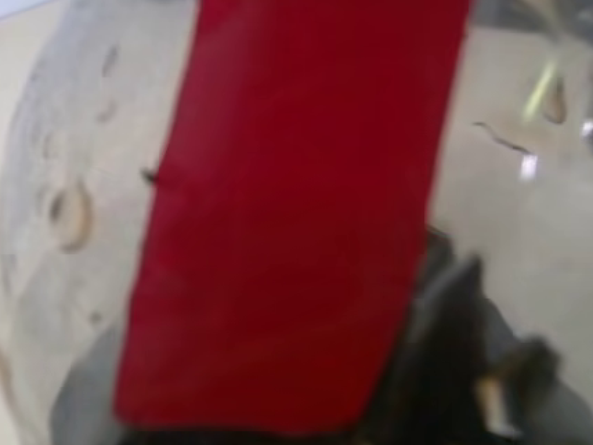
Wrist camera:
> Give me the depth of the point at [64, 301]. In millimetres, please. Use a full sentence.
The point at [64, 301] has a depth from the camera of 193 mm.
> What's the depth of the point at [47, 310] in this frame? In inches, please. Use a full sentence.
Measured from the camera, the point at [47, 310] is 7.5 in away.
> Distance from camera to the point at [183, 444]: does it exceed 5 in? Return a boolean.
False
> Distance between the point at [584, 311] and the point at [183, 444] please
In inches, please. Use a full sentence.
Taking depth into account, the point at [584, 311] and the point at [183, 444] are 6.5 in apart.
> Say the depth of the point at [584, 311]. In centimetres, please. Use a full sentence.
In camera coordinates, the point at [584, 311] has a depth of 19.6 cm.
